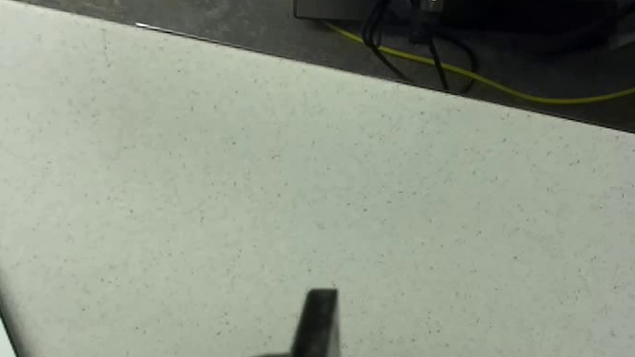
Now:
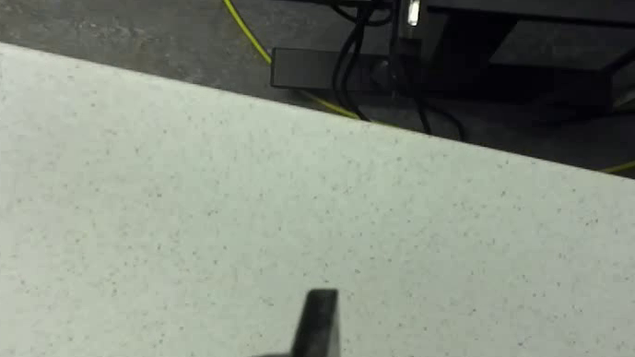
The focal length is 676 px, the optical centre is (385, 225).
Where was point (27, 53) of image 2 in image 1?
[125, 28]
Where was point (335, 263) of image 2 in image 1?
[372, 195]
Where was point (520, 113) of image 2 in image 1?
[529, 40]
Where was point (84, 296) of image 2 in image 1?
[178, 221]
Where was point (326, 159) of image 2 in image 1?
[365, 113]
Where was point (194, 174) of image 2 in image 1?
[260, 126]
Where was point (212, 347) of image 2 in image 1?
[278, 260]
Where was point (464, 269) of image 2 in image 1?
[473, 200]
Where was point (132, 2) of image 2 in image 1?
out of view
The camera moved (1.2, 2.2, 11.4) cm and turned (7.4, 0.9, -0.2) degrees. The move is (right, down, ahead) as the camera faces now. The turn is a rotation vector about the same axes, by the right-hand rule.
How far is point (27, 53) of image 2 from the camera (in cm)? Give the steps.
Same point in image 1: (125, 28)
Lens distortion: small
With the camera's turn undone = (125, 28) rotated by (-7.4, -0.9, 0.2) degrees = (121, 118)
Disparity in x = 121 − 27 = 94 px
Pixels from centre = 121 − 385 = -264 px
Depth = (focal length × move right − pixels from centre × move ahead) ÷ disparity = (676 × 1.2 − (-264) × 11.4) ÷ 94 = (811.2 − (-3009.6)) ÷ 94 = 3820.8 ÷ 94 = 40.6 cm
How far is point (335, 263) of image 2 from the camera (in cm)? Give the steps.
Same point in image 1: (372, 195)
Lens distortion: small
With the camera's turn undone = (372, 195) rotated by (-7.4, -0.9, 0.2) degrees = (361, 282)
Disparity in x = 361 − 335 = 26 px
Pixels from centre = 361 − 385 = -24 px
Depth = (focal length × move right − pixels from centre × move ahead) ÷ disparity = (676 × 1.2 − (-24) × 11.4) ÷ 26 = (811.2 − (-273.6)) ÷ 26 = 1084.8 ÷ 26 = 41.7 cm
